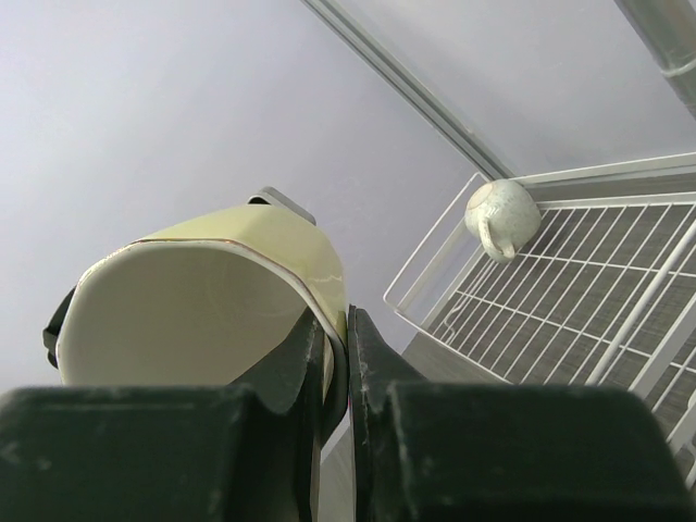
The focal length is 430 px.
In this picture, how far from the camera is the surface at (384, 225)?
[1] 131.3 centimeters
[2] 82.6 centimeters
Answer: 2
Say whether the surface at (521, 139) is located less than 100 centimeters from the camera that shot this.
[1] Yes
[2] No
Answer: 1
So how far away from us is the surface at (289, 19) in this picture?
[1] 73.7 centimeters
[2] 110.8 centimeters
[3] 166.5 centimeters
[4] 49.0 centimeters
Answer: 1
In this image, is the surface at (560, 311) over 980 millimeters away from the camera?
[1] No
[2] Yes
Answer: 1
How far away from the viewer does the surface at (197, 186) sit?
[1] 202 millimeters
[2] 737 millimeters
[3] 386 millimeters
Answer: 2
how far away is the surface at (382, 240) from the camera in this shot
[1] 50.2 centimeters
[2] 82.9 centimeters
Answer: 2
